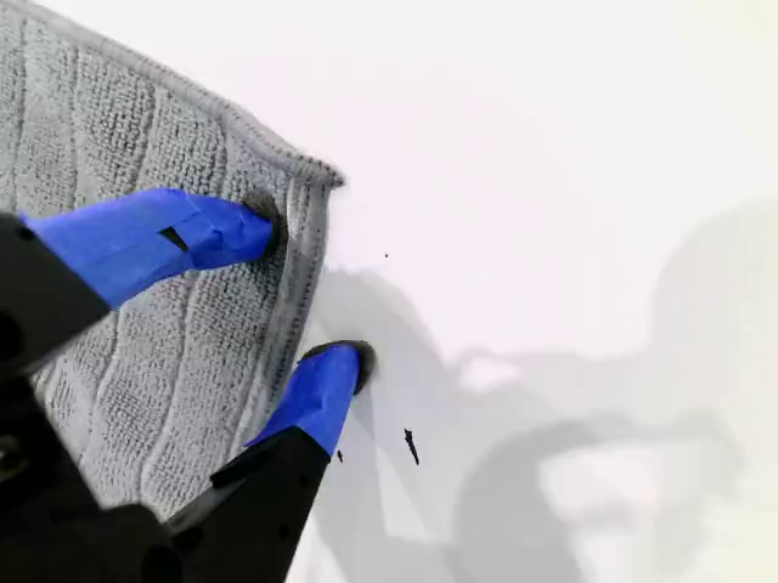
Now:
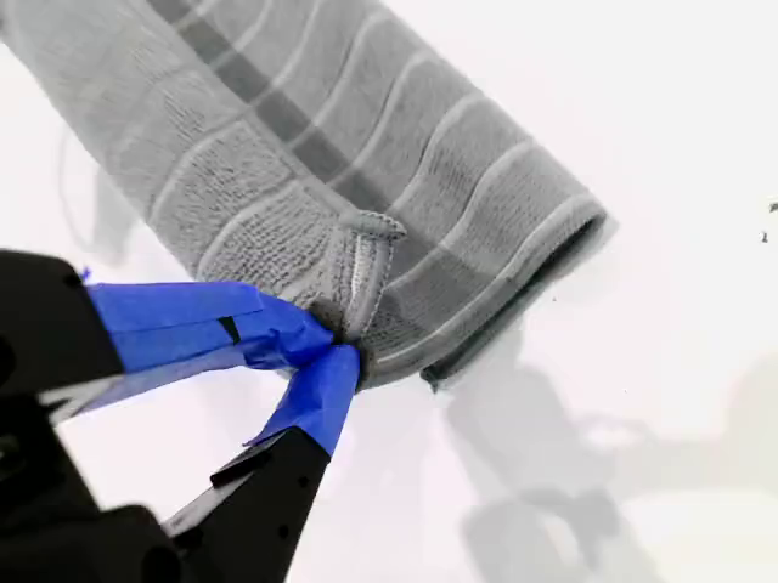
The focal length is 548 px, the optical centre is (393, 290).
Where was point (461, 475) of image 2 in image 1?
out of view
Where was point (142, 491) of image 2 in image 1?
out of view
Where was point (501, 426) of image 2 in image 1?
out of view
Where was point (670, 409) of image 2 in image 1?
out of view
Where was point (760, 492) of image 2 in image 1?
out of view
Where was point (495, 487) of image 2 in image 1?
out of view
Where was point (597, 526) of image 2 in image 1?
out of view
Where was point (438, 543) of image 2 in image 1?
out of view
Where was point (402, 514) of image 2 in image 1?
out of view
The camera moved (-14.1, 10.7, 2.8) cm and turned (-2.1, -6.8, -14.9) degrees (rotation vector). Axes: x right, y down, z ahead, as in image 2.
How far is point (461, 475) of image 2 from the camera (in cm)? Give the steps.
In image 1: out of view, so can't triangulate
Depth by eye: about 19.7 cm
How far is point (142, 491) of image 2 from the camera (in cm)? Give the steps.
In image 1: out of view, so can't triangulate
Depth by eye: about 29.4 cm
